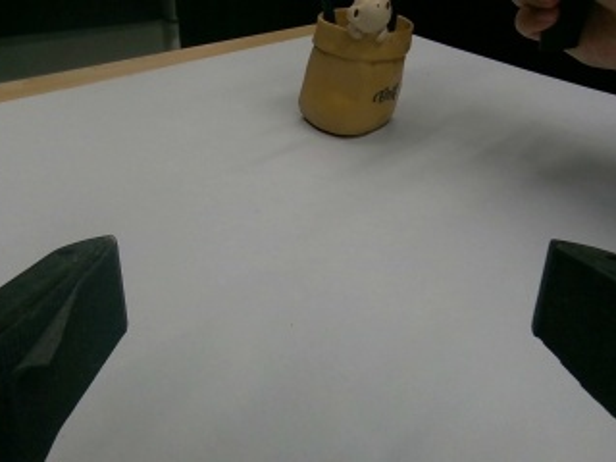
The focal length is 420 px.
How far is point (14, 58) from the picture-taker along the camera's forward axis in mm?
1387

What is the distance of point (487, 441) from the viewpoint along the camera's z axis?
0.16 m

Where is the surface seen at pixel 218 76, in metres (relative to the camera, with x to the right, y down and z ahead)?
(-0.091, -0.156, 0.417)

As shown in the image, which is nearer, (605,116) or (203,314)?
(203,314)

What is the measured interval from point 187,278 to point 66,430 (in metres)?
0.08

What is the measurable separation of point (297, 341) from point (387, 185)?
14.5cm

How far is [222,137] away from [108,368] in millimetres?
202

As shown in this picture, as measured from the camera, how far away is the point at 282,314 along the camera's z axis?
0.642 feet

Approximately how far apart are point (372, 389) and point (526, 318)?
0.09m

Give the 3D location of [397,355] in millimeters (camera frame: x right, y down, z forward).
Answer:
(39, 55, 186)

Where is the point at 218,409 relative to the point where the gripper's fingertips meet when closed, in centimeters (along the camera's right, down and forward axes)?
(-3.8, 6.0, 4.3)

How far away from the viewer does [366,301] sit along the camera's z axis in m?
0.21

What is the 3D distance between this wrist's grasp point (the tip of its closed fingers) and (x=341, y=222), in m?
0.14

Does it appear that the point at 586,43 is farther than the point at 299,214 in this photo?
Yes

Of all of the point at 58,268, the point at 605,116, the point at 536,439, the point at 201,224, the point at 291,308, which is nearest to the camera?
the point at 58,268

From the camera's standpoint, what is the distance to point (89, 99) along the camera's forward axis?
349 mm

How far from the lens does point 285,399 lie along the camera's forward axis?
0.16m

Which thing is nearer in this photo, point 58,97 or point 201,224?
point 201,224

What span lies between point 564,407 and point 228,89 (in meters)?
0.35

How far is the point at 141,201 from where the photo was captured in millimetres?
249

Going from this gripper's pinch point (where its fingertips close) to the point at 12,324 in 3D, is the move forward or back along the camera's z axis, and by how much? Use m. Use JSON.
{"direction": "back", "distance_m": 0.061}

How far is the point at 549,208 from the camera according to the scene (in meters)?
0.29

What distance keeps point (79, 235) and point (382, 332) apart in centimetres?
16.7

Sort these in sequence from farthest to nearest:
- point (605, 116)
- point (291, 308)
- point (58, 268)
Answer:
point (605, 116)
point (291, 308)
point (58, 268)

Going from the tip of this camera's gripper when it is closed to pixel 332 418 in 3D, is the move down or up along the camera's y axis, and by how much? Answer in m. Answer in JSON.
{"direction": "down", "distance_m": 0.064}

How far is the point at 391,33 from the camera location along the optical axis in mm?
296

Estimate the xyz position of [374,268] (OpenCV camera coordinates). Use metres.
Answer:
(0.035, 0.020, 0.226)
